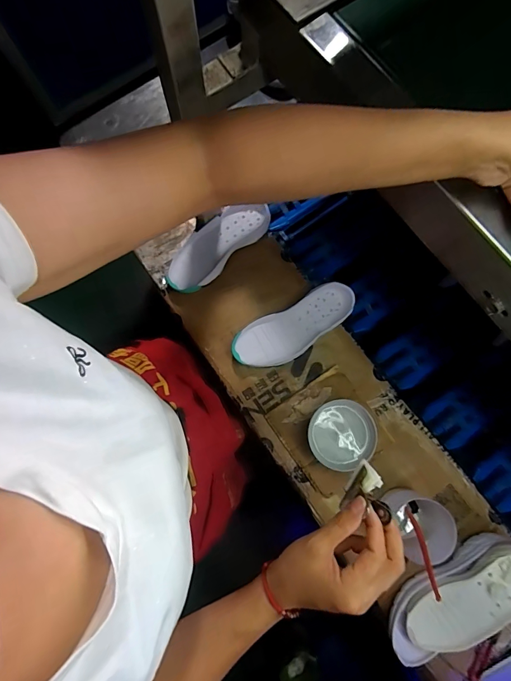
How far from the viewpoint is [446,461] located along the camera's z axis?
0.66 meters

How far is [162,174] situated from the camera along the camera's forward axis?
260 mm

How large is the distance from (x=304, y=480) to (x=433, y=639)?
297 mm

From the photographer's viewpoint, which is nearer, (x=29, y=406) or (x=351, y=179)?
(x=29, y=406)

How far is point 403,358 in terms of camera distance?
73.9 centimetres

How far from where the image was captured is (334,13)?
14.88 inches

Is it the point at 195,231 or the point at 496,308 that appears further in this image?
the point at 195,231

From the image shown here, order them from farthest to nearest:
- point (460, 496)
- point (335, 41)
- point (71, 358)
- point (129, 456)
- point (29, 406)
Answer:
point (460, 496), point (335, 41), point (129, 456), point (71, 358), point (29, 406)

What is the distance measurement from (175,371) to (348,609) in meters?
0.35

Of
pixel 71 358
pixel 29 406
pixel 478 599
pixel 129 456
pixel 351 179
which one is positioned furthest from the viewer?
pixel 478 599

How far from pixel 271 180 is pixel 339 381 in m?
0.46

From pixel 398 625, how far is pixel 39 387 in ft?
2.19

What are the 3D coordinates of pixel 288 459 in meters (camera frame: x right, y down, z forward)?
(0.059, 0.213, 0.653)

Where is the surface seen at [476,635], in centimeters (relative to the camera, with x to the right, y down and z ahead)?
(33.5, 44.9, 55.5)

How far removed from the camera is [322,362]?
26.99 inches

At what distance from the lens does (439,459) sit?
661 millimetres

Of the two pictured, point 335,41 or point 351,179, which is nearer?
point 351,179

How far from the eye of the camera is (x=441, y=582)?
1.911ft

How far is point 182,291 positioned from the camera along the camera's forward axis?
690mm

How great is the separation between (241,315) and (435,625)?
59.7 centimetres

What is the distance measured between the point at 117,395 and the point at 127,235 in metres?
0.11

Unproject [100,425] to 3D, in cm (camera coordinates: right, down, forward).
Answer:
(-10.0, 5.5, 23.6)

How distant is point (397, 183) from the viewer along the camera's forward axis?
0.966ft
